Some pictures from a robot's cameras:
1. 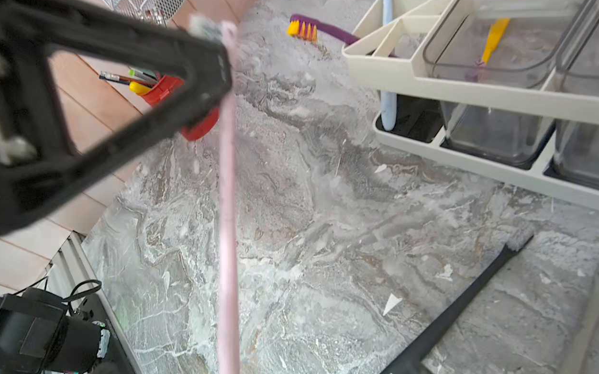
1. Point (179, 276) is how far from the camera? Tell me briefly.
Approximately 42.1 cm.
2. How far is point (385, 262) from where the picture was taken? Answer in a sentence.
I'd say 30.4 cm.
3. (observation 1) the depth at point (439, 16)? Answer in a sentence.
Its depth is about 26.0 cm.
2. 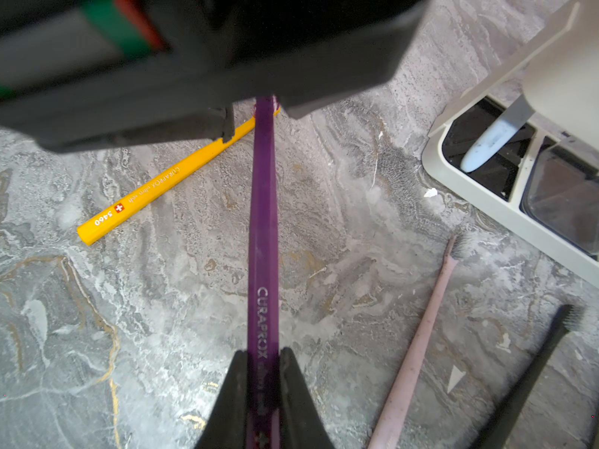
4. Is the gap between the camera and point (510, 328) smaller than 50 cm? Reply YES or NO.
YES
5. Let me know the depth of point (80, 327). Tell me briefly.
15.3 cm or so.
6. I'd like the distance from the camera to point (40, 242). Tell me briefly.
Somewhere near 15.6 cm.
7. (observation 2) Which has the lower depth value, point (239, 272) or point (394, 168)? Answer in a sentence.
That would be point (239, 272).
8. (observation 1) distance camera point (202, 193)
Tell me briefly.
Around 48.8 cm.
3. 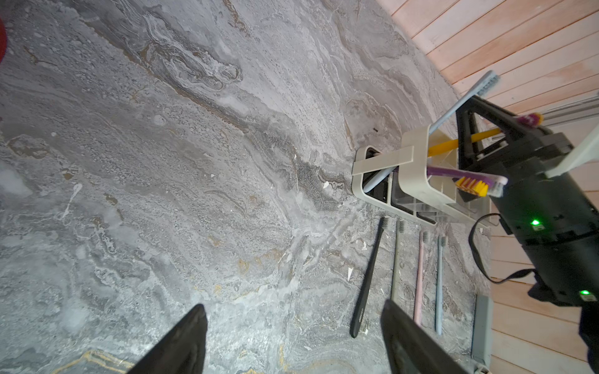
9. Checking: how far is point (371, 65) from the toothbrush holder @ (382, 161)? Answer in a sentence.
That's roughly 20.2 cm.
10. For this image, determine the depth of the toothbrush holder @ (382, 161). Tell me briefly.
29.1 cm from the camera.
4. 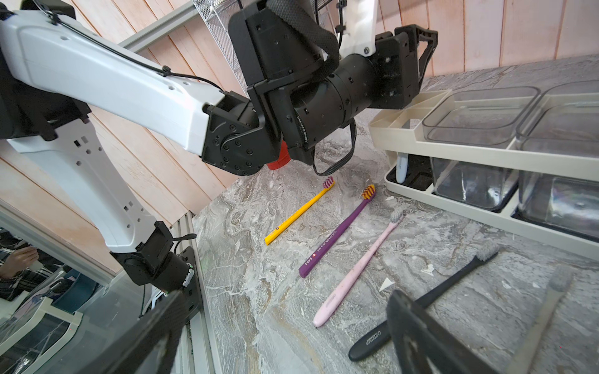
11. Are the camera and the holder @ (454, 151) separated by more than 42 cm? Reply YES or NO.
NO
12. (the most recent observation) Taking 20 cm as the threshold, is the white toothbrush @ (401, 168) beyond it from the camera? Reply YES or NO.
YES
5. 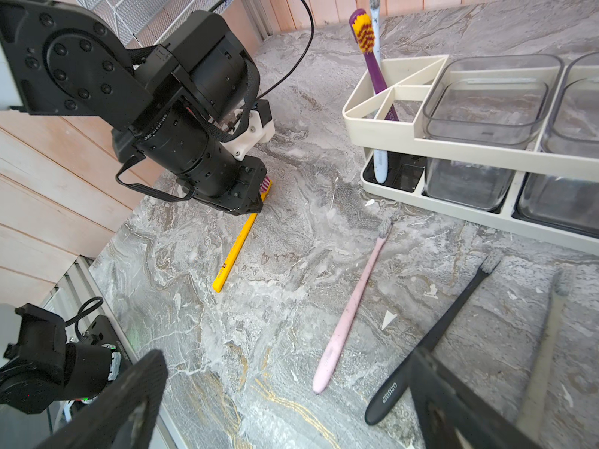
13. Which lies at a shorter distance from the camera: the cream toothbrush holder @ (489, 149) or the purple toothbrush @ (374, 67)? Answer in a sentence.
I'd say the cream toothbrush holder.
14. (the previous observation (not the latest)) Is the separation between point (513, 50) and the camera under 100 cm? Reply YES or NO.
YES
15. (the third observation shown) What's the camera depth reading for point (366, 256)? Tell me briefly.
33.9 cm.
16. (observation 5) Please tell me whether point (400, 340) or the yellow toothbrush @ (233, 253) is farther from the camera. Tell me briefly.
Farther: the yellow toothbrush @ (233, 253)
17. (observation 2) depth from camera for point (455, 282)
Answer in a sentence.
The depth is 21.7 cm.
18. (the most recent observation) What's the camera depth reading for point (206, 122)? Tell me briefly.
Roughly 22.8 cm.
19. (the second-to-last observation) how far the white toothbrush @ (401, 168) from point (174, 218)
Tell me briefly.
70.4 cm or so.
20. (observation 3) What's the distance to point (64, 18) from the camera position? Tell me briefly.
Roughly 18.0 cm from the viewpoint.
